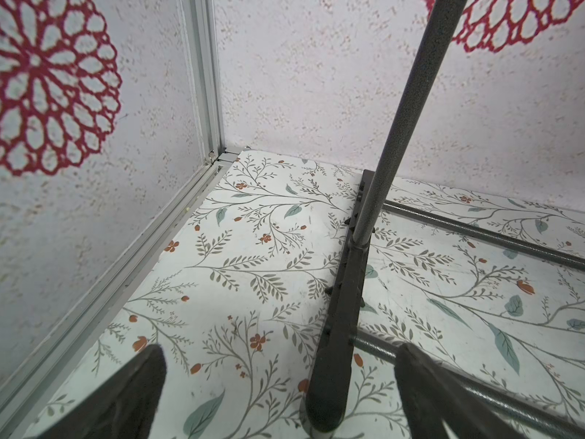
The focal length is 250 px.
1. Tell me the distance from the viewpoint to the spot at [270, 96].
Around 0.425 m
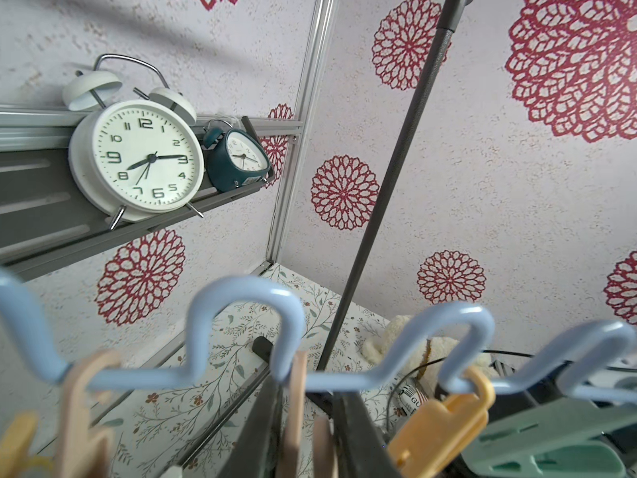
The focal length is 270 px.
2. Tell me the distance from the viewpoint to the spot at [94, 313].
Around 0.405 m
